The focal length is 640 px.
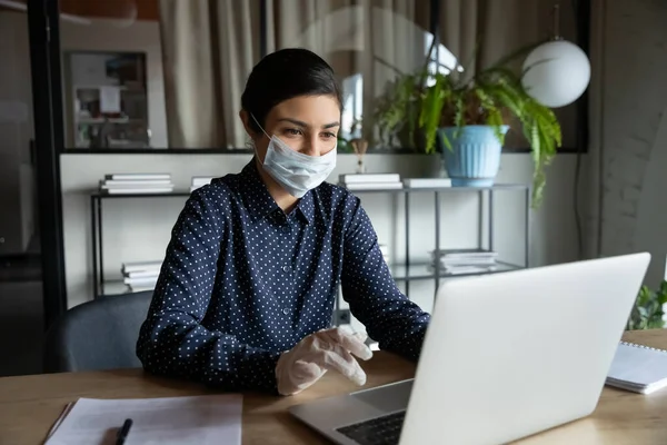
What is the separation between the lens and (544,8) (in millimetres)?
3215

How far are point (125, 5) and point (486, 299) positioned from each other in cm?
249

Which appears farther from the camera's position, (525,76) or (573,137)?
(573,137)

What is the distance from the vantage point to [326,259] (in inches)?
53.5

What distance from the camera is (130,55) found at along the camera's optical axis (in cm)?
271

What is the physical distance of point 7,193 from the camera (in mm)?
2686

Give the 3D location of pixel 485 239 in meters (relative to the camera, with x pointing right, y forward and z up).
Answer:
(0.73, 3.10, -0.08)

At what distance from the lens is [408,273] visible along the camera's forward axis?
278 cm

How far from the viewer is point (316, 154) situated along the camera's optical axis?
1.31 m

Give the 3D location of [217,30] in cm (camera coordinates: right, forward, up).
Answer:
(-50, 275, 82)

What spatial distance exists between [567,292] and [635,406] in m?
0.33

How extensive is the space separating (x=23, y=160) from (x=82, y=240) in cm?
44

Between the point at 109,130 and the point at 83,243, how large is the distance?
476 millimetres

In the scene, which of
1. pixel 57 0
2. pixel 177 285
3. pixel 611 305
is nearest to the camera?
pixel 611 305

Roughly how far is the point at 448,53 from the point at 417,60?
16 centimetres

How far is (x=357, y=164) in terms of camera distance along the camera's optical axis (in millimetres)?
2859

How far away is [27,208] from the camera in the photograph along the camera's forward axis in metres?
2.65

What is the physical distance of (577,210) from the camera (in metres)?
3.23

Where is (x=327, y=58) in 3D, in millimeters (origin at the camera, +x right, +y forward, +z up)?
(-28, 2924, 746)

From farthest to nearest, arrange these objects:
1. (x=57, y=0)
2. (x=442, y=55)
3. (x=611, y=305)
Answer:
(x=442, y=55)
(x=57, y=0)
(x=611, y=305)

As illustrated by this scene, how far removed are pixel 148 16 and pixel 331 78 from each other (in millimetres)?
1680

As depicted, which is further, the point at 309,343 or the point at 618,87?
the point at 618,87

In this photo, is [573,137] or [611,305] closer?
[611,305]
